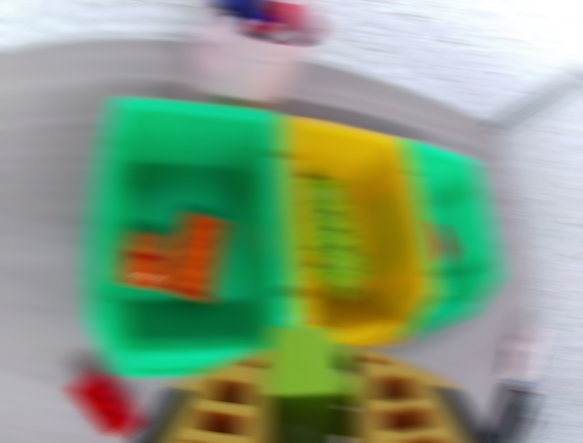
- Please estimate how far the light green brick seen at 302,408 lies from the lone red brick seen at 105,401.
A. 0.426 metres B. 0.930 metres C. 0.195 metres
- C. 0.195 metres
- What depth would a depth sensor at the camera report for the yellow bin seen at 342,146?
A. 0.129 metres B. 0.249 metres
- B. 0.249 metres
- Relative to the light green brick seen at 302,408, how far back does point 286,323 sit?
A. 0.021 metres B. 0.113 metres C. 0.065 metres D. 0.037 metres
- B. 0.113 metres
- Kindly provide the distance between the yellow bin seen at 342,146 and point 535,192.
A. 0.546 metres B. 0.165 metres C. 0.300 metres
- A. 0.546 metres
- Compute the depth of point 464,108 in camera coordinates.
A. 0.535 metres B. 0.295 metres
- A. 0.535 metres
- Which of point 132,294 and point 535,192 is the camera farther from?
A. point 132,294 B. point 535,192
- B. point 535,192
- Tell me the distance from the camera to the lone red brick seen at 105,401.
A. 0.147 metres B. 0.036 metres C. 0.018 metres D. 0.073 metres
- A. 0.147 metres
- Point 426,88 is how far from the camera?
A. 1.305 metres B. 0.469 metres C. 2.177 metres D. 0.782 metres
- B. 0.469 metres
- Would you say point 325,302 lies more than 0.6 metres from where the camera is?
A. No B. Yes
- A. No
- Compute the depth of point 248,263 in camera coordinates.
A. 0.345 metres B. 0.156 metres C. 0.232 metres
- C. 0.232 metres
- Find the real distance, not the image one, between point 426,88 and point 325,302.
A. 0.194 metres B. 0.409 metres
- B. 0.409 metres
